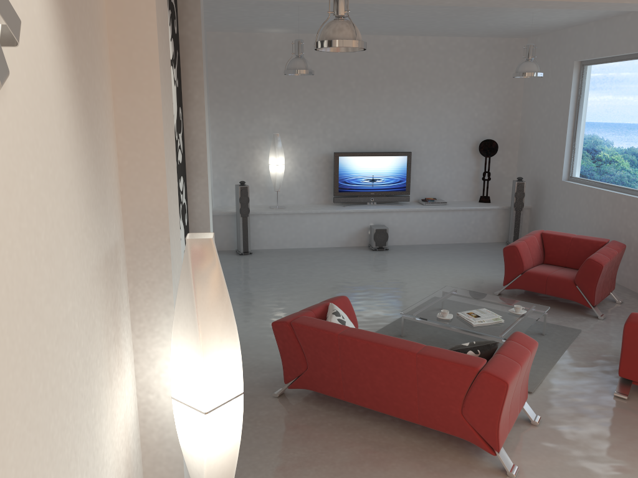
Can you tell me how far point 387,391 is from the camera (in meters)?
3.87

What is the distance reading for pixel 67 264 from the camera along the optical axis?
1.69 m

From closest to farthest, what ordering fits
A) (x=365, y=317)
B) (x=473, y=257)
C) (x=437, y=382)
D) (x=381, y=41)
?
(x=437, y=382)
(x=365, y=317)
(x=473, y=257)
(x=381, y=41)

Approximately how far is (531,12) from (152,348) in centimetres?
659

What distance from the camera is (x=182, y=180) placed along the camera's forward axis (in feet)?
15.9

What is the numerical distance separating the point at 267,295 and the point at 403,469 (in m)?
3.63

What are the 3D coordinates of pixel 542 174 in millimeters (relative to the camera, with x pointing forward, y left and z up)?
(9264, -3756, 1081)

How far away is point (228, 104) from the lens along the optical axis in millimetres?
9218

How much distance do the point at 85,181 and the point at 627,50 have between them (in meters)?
7.46

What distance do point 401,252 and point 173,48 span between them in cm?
553

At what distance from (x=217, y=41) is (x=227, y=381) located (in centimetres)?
773

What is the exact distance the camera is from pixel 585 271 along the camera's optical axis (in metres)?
6.19

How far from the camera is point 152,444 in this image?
2.72 meters

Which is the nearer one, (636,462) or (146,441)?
(146,441)

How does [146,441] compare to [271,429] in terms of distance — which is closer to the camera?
[146,441]

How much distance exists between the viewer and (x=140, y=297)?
2546mm

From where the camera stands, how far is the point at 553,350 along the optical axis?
5.39 m

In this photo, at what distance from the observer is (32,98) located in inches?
56.9

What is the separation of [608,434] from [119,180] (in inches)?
148

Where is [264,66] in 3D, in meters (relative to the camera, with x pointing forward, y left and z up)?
(9.16, 0.90, 2.85)

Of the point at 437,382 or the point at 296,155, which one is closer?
the point at 437,382

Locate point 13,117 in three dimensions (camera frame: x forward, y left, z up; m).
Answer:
(1.32, 0.73, 0.29)

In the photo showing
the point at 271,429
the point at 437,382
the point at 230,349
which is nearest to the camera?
the point at 230,349
